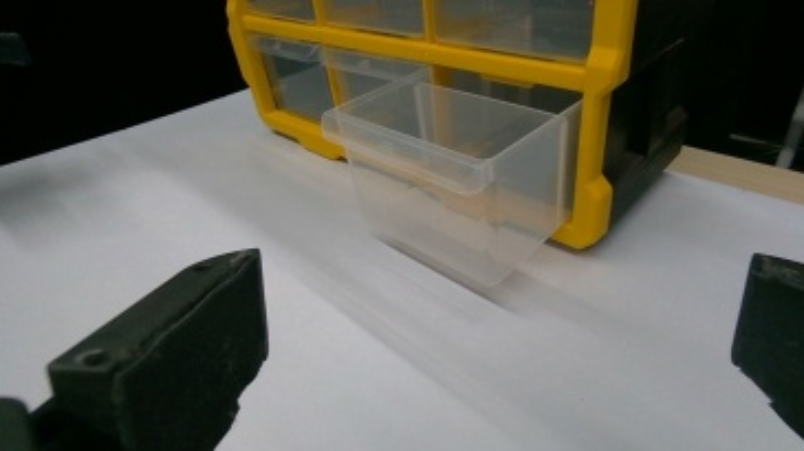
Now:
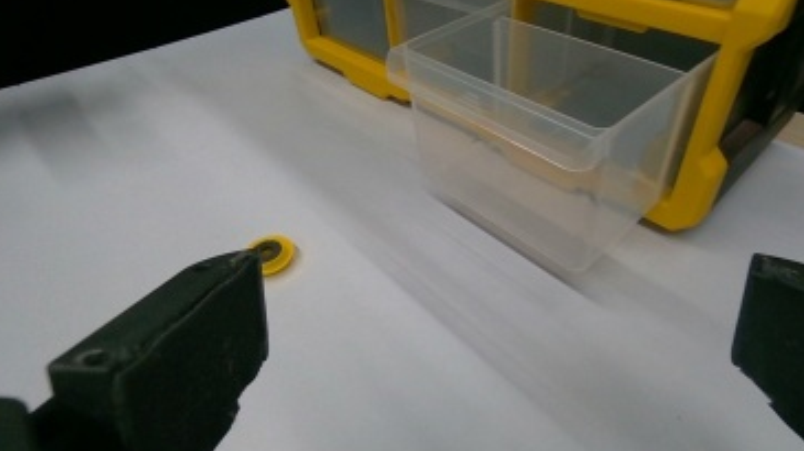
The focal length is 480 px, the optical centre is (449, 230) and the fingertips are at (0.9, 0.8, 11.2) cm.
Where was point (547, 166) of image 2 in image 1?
[453, 195]
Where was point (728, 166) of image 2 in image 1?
[613, 189]
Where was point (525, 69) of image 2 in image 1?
[449, 125]
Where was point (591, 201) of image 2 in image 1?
[492, 223]
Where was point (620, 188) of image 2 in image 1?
[521, 212]
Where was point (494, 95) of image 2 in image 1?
[406, 142]
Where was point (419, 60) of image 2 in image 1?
[348, 120]
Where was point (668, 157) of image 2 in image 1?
[561, 185]
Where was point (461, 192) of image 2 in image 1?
[398, 231]
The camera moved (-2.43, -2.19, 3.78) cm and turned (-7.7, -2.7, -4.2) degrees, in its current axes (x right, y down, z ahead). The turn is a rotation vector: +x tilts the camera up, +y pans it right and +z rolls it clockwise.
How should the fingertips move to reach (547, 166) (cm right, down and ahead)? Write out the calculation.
In image 1: (453, 195)
Lens distortion: small
Corrected for the turn = (453, 195) rotated by (7.7, 2.7, 4.2) degrees = (481, 130)
Parallax in x = 481 − 547 = -66 px
Pixels from centre = 481 − 449 = 32 px
Depth = (focal length × move right − pixels from centre × move ahead) / parallax = (480 × (-2.43) − 32 × 3.78) / (-66) = (-1166.4 − 120.96) / (-66) = -1287.36 / (-66) = 19.5 cm
Right of the camera = (x − centre x) × depth / focal length = (547 − 449) × 19.5 / 480 = 4.0 cm
Down from the camera = (y − centre y) × depth / focal length = (166 − 230) × 19.5 / 480 = -2.6 cm
Offset = (right, down, depth) − fingertips = (4.0, -2.6, 19.5) − (0.9, 0.8, 11.2) = (3.1, -3.4, 8.3) cm
Between the fingers? no
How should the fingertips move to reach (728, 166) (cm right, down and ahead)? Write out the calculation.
In image 1: (613, 189)
Lens distortion: small
Corrected for the turn = (613, 189) rotated by (7.7, 2.7, 4.2) degrees = (647, 135)
Parallax in x = 647 − 728 = -81 px
Pixels from centre = 647 − 449 = 198 px
Depth = (focal length × move right − pixels from centre × move ahead) / parallax = (480 × (-2.43) − 198 × 3.78) / (-81) = (-1166.4 − 748.44) / (-81) = -1914.84 / (-81) = 23.6 cm
Right of the camera = (x − centre x) × depth / focal length = (728 − 449) × 23.6 / 480 = 13.7 cm
Down from the camera = (y − centre y) × depth / focal length = (166 − 230) × 23.6 / 480 = -3.1 cm
Offset = (right, down, depth) − fingertips = (13.7, -3.1, 23.6) − (0.9, 0.8, 11.2) = (12.8, -3.9, 12.4) cm
Between the fingers? no
